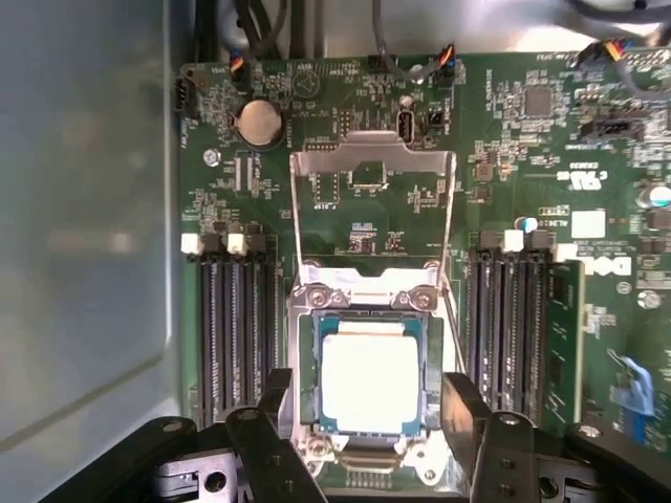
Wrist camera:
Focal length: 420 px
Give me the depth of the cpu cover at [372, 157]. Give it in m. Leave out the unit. 0.180
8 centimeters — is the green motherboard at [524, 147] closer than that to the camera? Nope
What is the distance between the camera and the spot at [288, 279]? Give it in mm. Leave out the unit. 190
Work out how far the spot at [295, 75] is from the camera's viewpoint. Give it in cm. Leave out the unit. 18.7
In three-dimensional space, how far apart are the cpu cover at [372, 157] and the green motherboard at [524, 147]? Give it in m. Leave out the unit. 0.066
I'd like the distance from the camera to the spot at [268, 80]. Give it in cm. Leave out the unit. 18.8
